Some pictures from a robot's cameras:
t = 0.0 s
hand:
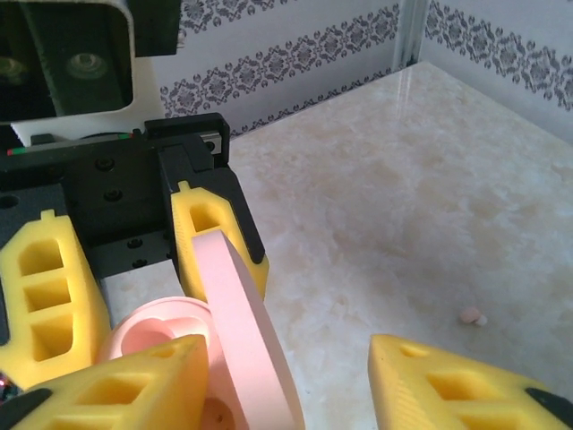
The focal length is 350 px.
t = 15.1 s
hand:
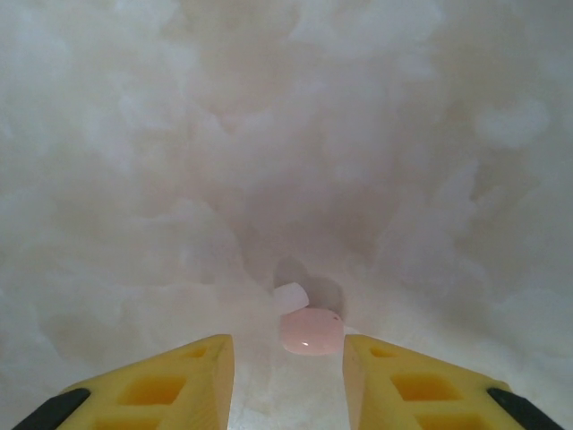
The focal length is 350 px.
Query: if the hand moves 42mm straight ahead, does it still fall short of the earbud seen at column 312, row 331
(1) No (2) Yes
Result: (1)
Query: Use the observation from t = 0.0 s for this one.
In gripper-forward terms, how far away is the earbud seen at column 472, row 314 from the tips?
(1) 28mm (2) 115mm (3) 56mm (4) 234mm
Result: (4)
